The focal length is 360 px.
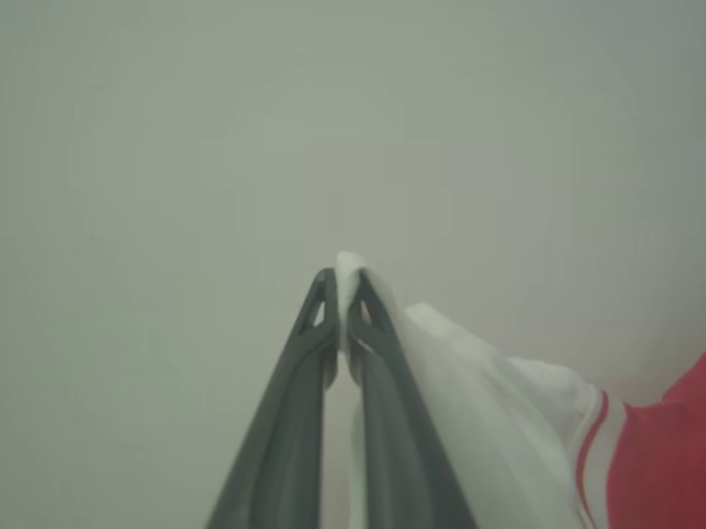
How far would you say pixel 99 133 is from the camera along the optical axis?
0.937 feet

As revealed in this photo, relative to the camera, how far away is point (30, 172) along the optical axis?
282mm

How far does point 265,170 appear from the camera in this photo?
0.985 ft

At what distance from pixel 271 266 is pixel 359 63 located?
18.8cm

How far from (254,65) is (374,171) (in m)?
0.134

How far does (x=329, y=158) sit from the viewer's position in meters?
0.303

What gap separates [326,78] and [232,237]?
0.156m

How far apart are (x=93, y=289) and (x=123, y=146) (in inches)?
4.72

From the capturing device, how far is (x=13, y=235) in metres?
0.283

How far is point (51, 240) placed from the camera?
0.941ft

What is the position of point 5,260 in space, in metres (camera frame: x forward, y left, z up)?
(0.286, 0.284, 0.003)

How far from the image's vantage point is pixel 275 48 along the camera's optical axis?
0.292 metres

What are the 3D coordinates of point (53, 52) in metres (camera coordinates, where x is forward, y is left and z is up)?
(0.273, 0.241, 0.170)

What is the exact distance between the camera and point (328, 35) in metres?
0.293

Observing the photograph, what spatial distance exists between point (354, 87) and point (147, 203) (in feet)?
0.648

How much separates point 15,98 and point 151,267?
0.573 ft

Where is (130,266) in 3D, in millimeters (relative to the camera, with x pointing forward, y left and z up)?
(294, 182, -1)

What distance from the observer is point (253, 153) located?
0.298 metres
